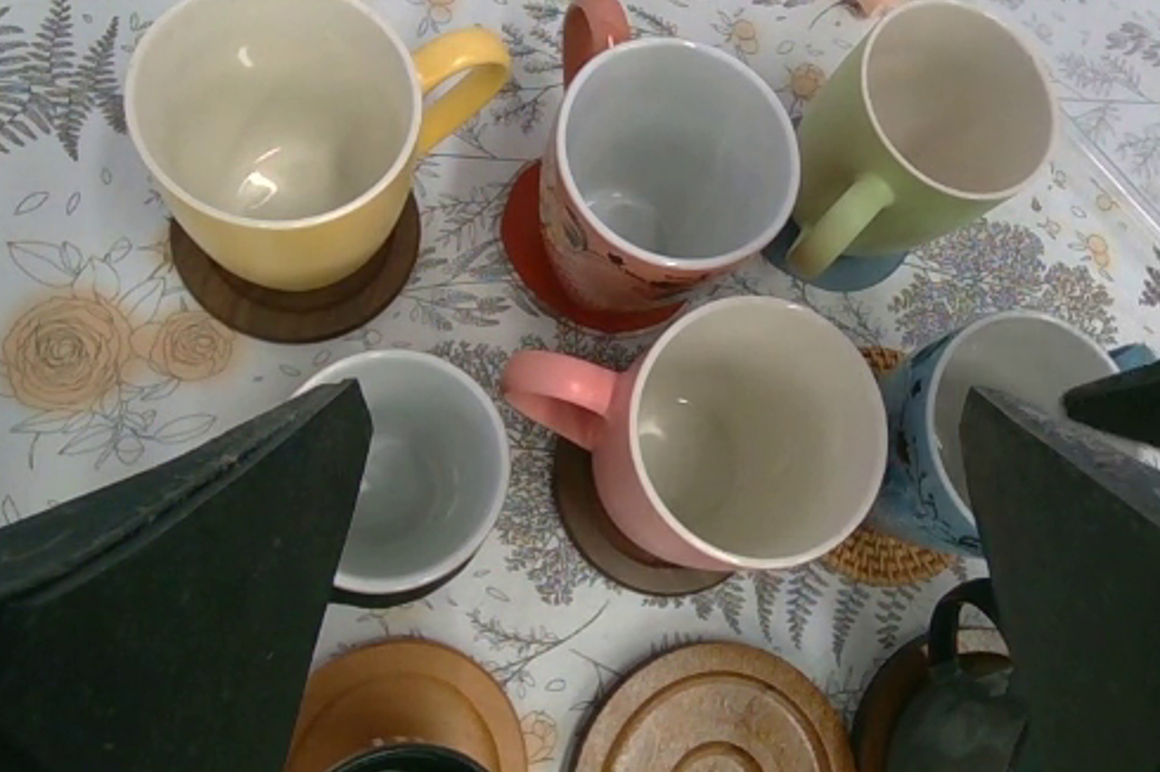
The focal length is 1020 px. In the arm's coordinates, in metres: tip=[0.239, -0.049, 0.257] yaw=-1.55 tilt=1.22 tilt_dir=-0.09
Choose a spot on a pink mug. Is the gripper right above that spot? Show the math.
Pink mug: at (730, 434)
Going straight down, the gripper lands at: (510, 515)
Gap right in the image ~ 0.095 m
Gap up in the image ~ 0.042 m
Image right, in the arm's axes = (cos(yaw), sin(yaw)) = (cos(-1.55), sin(-1.55)) = (0.021, -1.000)
Image up, in the arm's axes = (-sin(yaw), cos(yaw)) = (1.000, 0.021)
Move = gap right * image right + gap up * image up = 0.095 * (0.021, -1.000) + 0.042 * (1.000, 0.021) = (0.044, -0.094) m
Goal = tip + move = (0.239, -0.049) + (0.044, -0.094) = (0.283, -0.143) m
Length of the move = sqrt(0.044**2 + (-0.094)**2) = 0.104 m
Lined up (within 0.02 m)? 0.104 >= 0.02, so no
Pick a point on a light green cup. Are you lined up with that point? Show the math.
Light green cup: at (931, 121)
Going straight down, the gripper lands at: (510, 515)
Gap right in the image ~ 0.178 m
Gap up in the image ~ 0.174 m
Image right, in the arm's axes = (cos(yaw), sin(yaw)) = (cos(-1.55), sin(-1.55)) = (0.021, -1.000)
Image up, in the arm's axes = (-sin(yaw), cos(yaw)) = (1.000, 0.021)
Move = gap right * image right + gap up * image up = 0.178 * (0.021, -1.000) + 0.174 * (1.000, 0.021) = (0.178, -0.174) m
Goal = tip + move = (0.239, -0.049) + (0.178, -0.174) = (0.417, -0.223) m
Length of the move = sqrt(0.178**2 + (-0.174)**2) = 0.249 m
Lined up (within 0.02 m)? 0.249 >= 0.02, so no
